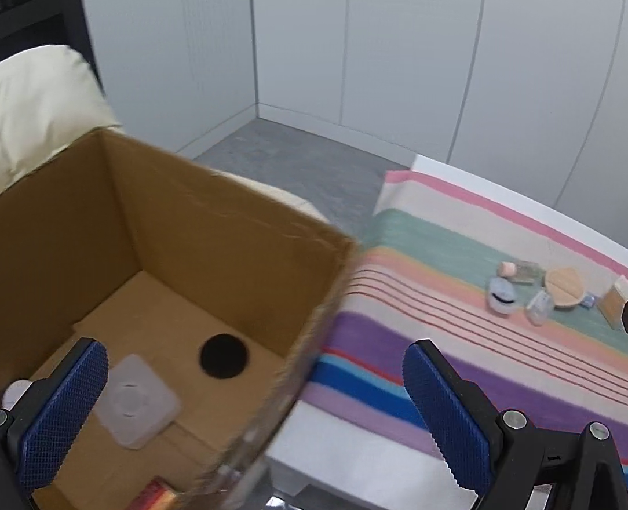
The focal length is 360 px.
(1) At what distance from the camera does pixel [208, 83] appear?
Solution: 47.6 in.
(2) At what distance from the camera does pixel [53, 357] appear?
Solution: 12.9 in.
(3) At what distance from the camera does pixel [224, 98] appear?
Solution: 52.2 in.
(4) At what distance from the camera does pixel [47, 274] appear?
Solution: 11.4 in.
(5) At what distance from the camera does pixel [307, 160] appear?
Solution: 53.9 in.
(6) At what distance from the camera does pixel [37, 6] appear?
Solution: 20.0 in.
